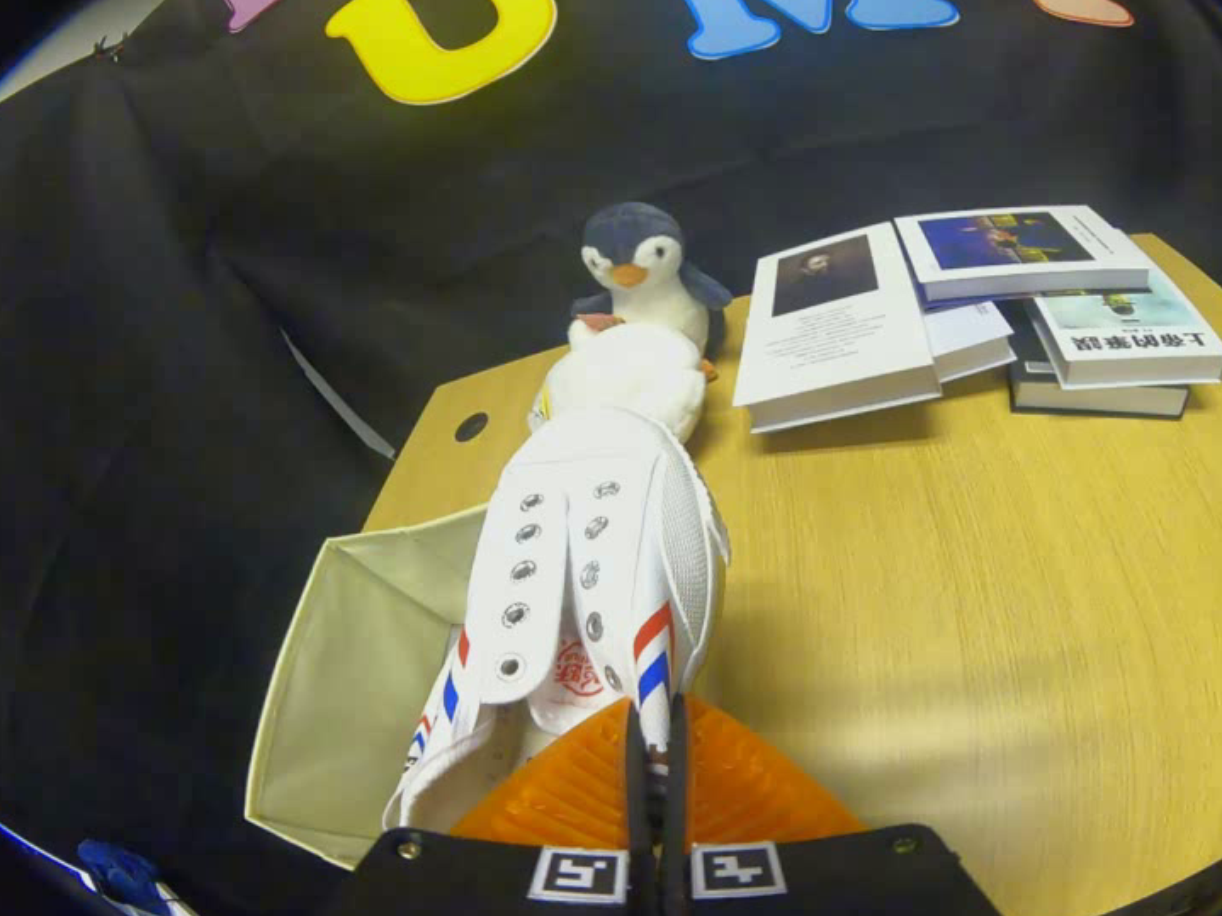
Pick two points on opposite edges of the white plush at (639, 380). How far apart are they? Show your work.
Physical size ≈ 14.7 cm
Edges: (548, 373), (705, 385)
Size in pixels = √((705 - 548)² + (385 - 373)²) = 157 px
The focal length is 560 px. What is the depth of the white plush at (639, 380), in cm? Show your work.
Distance from the camera = focal length × physical size / size in pixels = 560 × 14.7 / 157 = 52.4 cm
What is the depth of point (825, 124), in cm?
53.6
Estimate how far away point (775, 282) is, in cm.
55.0
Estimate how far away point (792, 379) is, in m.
0.426
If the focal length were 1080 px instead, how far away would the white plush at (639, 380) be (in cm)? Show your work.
Distance from the camera = focal length × physical size / size in pixels = 1080 × 14.7 / 157 = 101.1 cm
